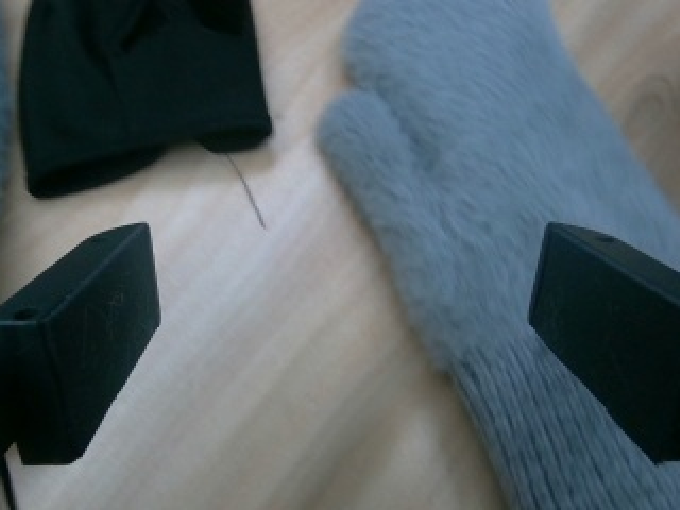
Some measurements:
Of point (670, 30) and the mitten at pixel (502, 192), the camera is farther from point (670, 30).
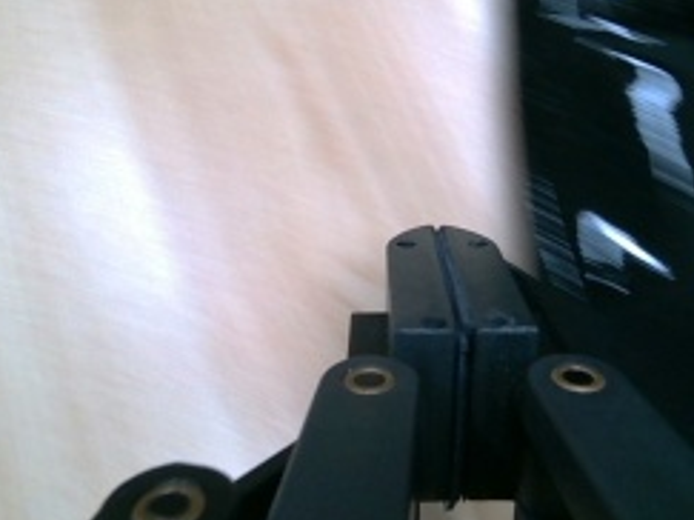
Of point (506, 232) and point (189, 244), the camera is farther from point (189, 244).
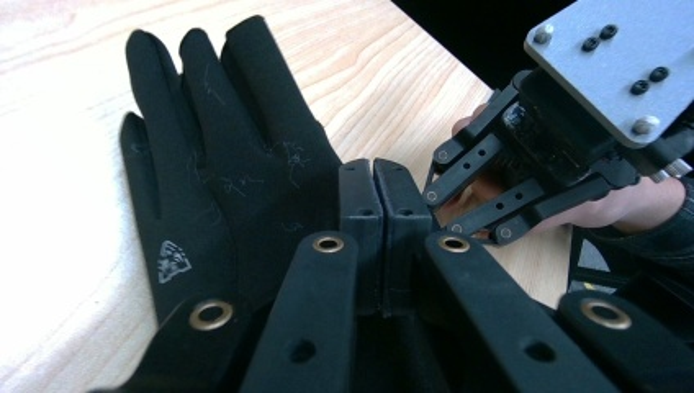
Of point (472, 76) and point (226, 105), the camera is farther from point (472, 76).
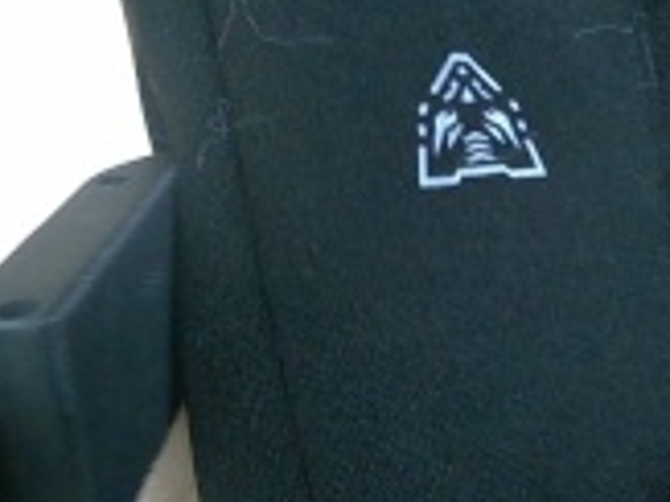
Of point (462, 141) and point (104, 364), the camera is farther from point (462, 141).
